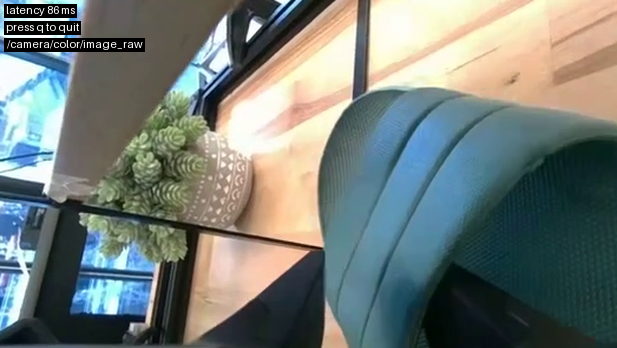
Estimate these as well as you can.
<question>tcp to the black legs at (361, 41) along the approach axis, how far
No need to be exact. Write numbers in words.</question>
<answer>twenty centimetres</answer>
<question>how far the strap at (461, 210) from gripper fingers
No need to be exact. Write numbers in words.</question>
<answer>three centimetres</answer>
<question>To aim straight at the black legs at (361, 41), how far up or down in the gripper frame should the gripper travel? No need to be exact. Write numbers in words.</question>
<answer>seven centimetres up</answer>
